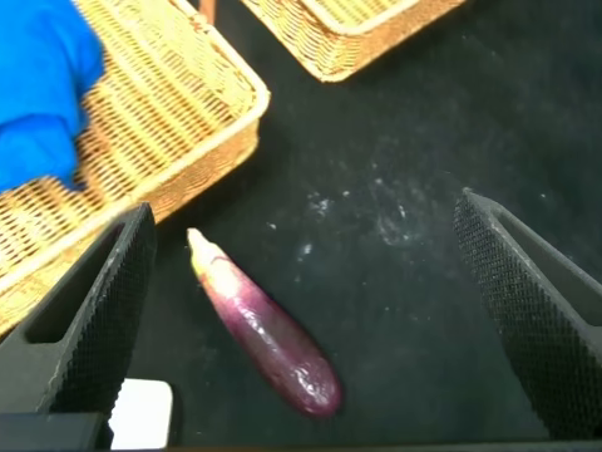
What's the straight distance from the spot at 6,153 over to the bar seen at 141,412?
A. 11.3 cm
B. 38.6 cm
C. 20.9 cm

C. 20.9 cm

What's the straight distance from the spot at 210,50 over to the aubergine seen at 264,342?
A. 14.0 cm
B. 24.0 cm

B. 24.0 cm

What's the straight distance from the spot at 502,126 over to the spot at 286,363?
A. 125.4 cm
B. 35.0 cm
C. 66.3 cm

B. 35.0 cm

